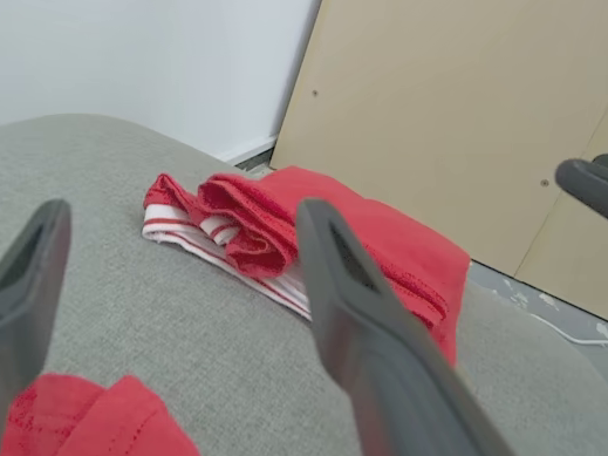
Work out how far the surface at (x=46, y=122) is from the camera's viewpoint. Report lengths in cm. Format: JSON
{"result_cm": 46.7}
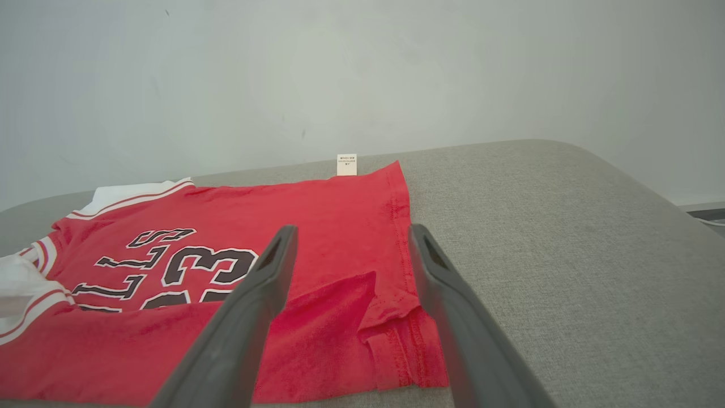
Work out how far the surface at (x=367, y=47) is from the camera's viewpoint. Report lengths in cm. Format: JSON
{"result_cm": 47.7}
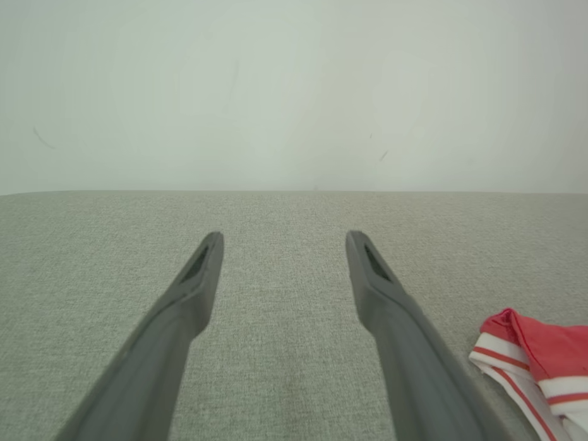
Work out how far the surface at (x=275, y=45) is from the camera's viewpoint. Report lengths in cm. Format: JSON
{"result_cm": 43.8}
